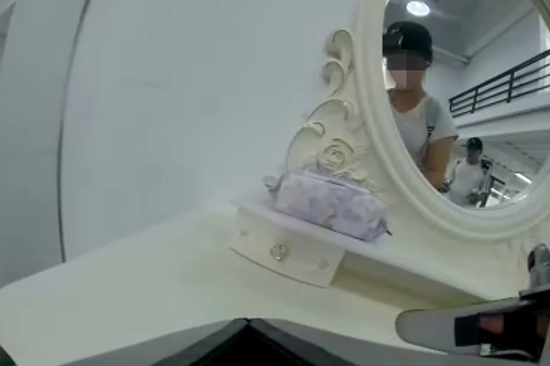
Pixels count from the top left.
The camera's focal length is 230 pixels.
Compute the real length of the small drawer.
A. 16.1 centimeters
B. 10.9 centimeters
A

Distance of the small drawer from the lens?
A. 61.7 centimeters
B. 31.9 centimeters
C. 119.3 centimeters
B

